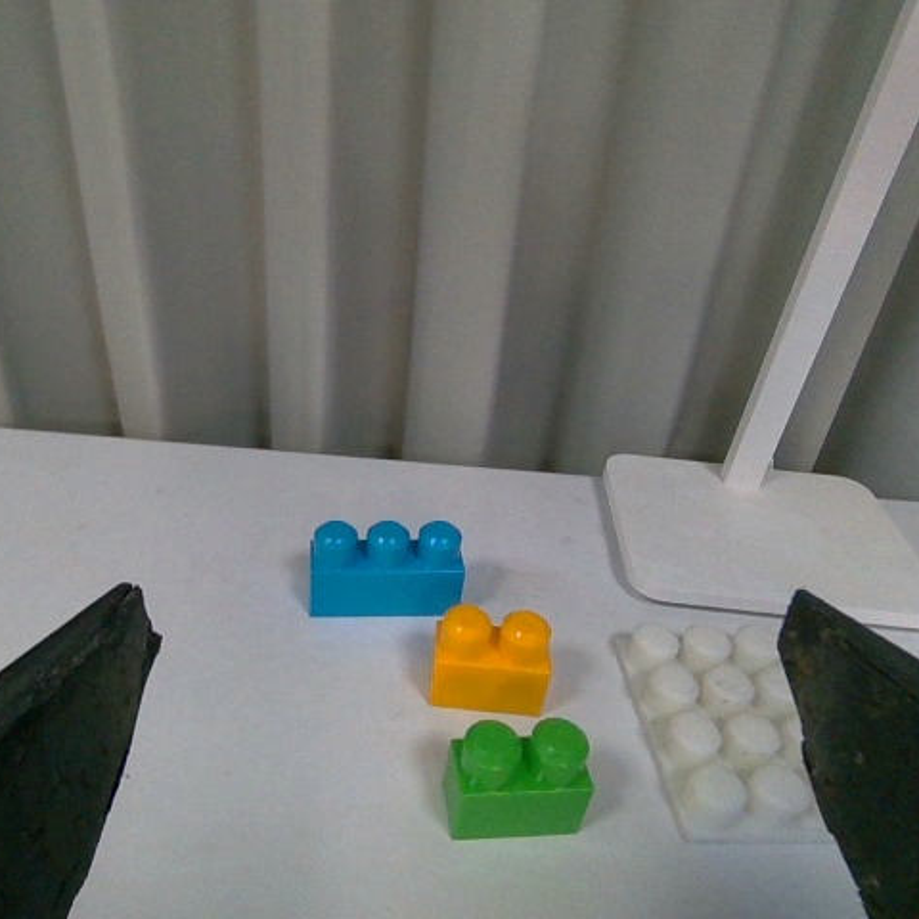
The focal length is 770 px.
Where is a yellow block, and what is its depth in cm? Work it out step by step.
Position in the image: (493, 659)
Edges: (433, 653), (553, 666)
Size in the image = √((553 - 433)² + (666 - 653)²) = 121 px
Physical size ≈ 6.6 cm
Distance from the camera = focal length · physical size / size in the image = 770 · 6.6 / 121 = 42.0 cm
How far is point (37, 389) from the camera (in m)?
0.731
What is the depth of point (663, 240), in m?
0.591
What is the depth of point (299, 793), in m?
0.392
